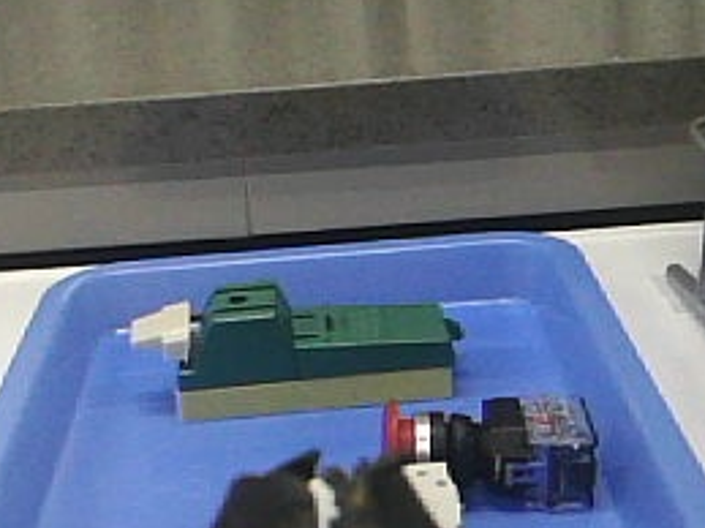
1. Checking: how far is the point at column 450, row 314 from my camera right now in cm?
65.6cm
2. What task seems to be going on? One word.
Picking
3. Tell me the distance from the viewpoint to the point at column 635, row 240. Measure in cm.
73.0cm
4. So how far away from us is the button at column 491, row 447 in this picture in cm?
48.4cm
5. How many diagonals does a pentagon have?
Five diagonals
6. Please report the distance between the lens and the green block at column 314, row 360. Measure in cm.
56.4cm
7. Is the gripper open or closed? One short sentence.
The gripper looks closed or nearly closed.
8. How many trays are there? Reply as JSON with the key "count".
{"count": 1}
